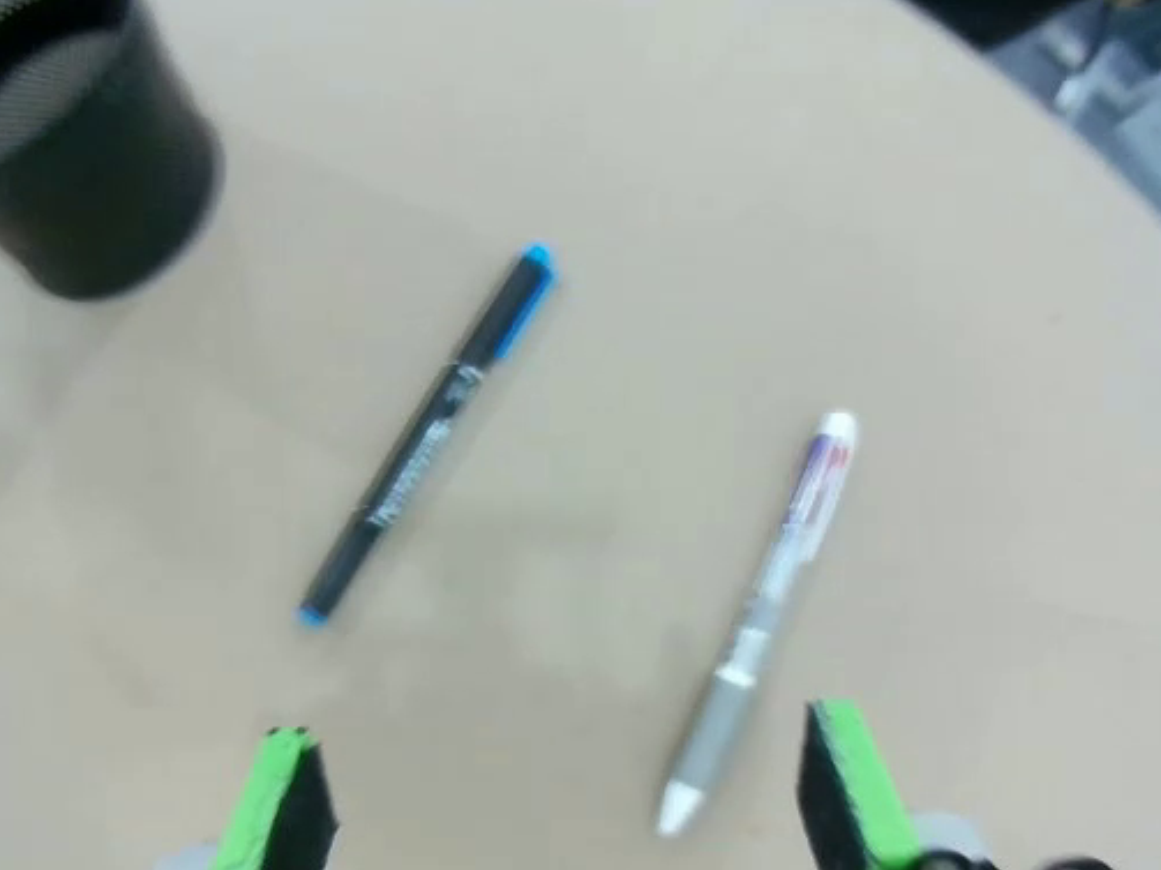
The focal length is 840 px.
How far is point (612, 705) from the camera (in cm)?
25.1
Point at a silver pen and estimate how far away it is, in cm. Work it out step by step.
Location: (716, 730)
Endpoints: (670, 835), (849, 413)
Span in the image = √((849 - 670)² + (835 - 413)²) = 458 px
True span ≈ 14.8 cm
Distance from the camera = focal length · true span / span in the image = 840 · 14.8 / 458 = 27.1 cm
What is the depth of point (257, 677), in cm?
23.8
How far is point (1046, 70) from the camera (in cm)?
124.3
